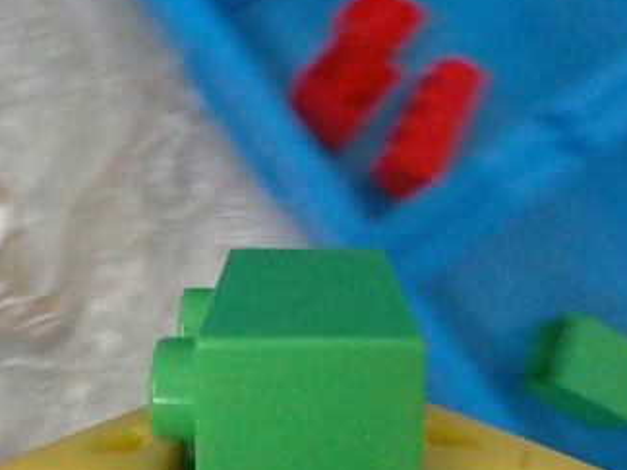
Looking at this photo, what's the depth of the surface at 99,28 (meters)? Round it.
0.34
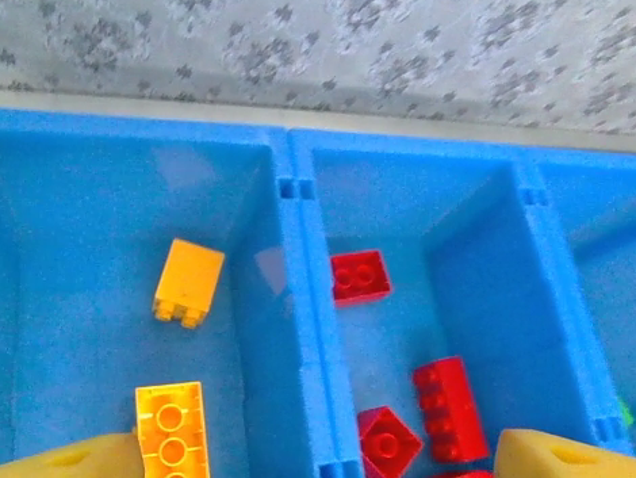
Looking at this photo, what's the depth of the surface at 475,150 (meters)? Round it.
0.32
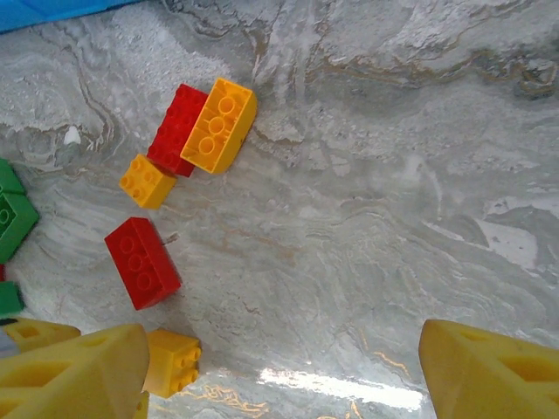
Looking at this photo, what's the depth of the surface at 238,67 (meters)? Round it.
0.27
